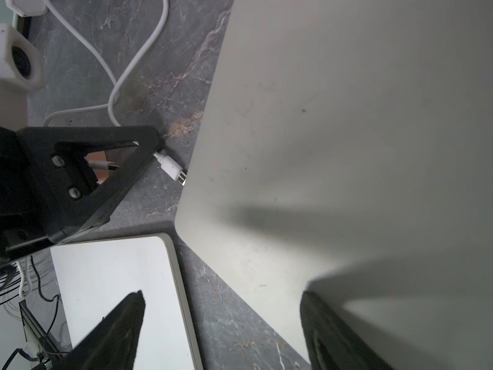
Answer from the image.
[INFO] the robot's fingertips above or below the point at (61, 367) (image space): above
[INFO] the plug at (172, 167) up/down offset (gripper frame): up: 3 cm
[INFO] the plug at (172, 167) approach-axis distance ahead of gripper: 8 cm
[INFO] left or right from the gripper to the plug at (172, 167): left
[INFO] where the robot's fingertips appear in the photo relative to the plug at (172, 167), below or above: below
